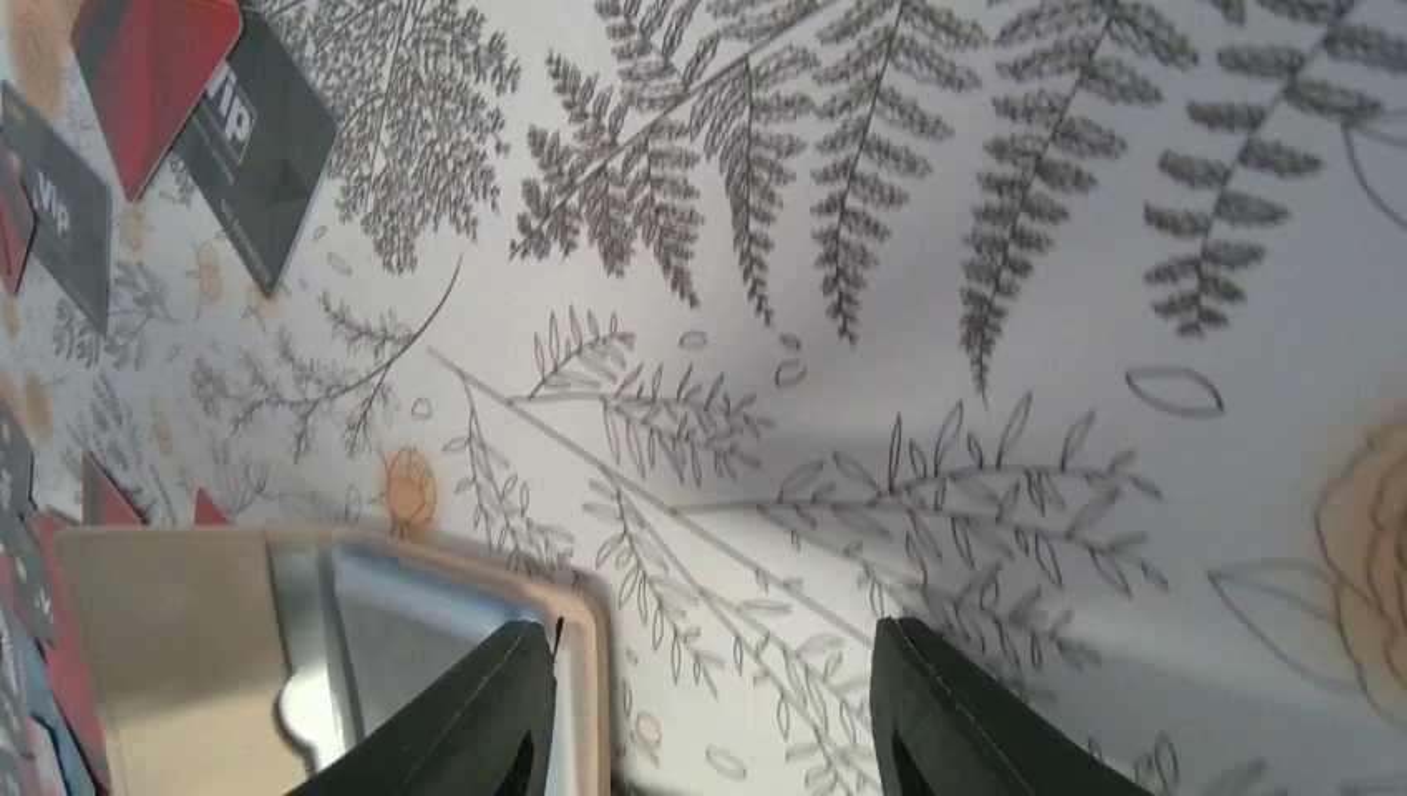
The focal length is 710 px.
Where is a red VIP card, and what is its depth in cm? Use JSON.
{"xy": [153, 45], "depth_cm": 18.4}
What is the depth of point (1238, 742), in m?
0.08
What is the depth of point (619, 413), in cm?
12.0
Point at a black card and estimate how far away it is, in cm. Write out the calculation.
Pixel: (70, 198)
Endpoints: (45, 123), (100, 332)
Size in pixels = sqrt((100 - 45)^2 + (332 - 123)^2) = 216 px
Real size: about 6.9 cm
Depth = focal length * real size / size in pixels = 710 * 6.9 / 216 = 22.7 cm
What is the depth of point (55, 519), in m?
0.29
